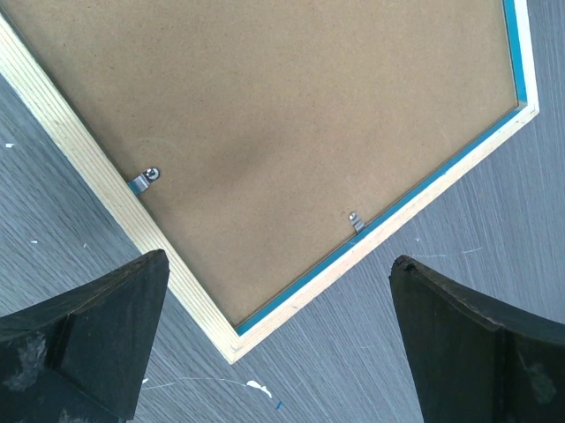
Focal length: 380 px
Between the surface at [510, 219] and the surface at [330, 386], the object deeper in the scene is the surface at [510, 219].
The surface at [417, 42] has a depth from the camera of 26.5cm.
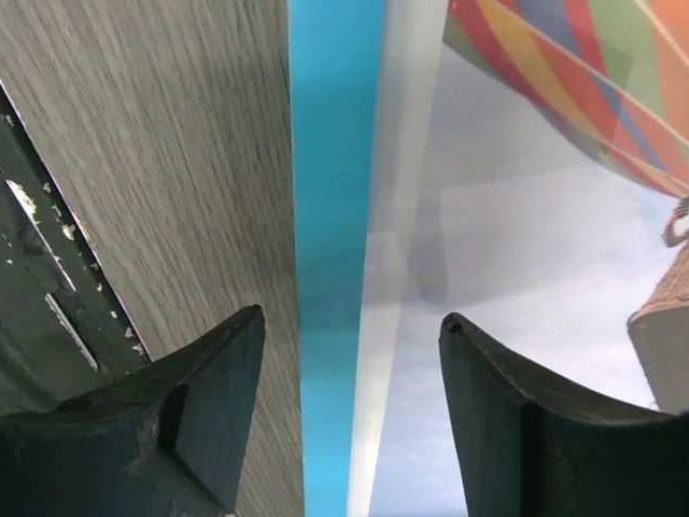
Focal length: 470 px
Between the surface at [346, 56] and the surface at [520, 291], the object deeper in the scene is the surface at [520, 291].
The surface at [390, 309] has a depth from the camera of 16.2cm.
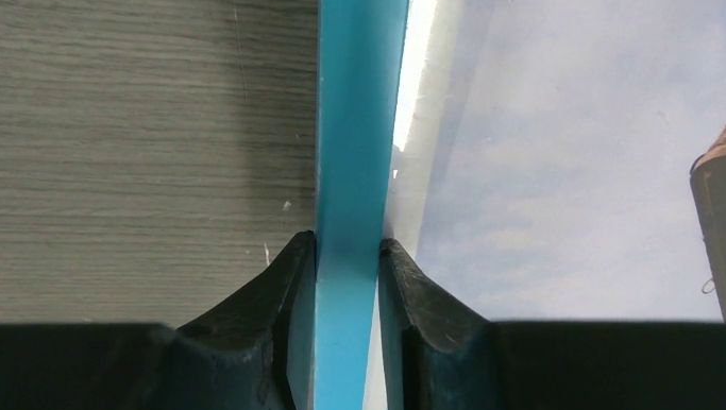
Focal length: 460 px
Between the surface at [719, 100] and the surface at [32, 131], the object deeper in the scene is the surface at [719, 100].
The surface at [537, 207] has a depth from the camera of 16.5cm.
